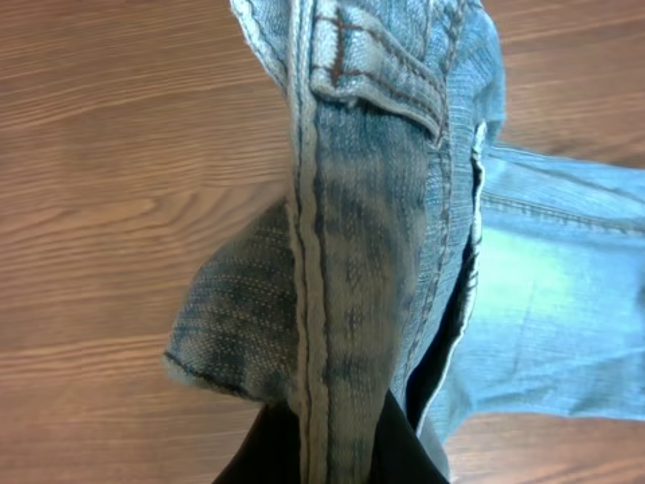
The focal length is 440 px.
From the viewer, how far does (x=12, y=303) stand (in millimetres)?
413

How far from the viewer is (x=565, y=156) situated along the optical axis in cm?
36.8

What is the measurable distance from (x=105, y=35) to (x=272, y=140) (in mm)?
178

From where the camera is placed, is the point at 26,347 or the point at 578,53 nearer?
the point at 578,53

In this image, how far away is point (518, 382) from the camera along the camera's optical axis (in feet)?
1.20

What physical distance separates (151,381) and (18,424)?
0.442ft

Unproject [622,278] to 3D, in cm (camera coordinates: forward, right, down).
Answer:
(35.5, 25.4, 3.1)

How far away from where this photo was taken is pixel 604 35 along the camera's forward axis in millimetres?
362

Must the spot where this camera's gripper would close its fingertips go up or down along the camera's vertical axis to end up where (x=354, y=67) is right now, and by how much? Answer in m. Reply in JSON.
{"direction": "up", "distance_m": 0.072}

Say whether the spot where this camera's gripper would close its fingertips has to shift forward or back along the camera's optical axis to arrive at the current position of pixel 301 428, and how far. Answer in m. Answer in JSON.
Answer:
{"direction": "back", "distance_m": 0.026}

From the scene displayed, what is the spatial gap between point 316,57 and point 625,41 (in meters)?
0.40

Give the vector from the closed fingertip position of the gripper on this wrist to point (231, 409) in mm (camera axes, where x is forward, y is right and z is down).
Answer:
(305, -85, 118)

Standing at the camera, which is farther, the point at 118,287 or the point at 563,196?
the point at 118,287

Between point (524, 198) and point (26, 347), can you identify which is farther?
point (26, 347)

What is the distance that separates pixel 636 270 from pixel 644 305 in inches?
1.21

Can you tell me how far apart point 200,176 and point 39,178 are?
150mm

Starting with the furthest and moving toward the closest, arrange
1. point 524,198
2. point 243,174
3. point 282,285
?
point 243,174 > point 524,198 > point 282,285

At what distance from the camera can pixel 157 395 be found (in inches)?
15.92

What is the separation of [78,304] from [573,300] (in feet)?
1.44

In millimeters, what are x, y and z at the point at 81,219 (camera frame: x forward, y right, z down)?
(405, -219, -20)

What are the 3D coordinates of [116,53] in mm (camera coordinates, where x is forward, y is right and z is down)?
(397, -184, -169)

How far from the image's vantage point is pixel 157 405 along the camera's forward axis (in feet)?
1.33

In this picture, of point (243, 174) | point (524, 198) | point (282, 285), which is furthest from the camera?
point (243, 174)

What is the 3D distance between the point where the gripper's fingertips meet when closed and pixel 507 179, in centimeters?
30.7

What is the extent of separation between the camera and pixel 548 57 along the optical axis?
367mm

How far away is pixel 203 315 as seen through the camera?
9.6 cm

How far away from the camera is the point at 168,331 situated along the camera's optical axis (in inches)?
15.85
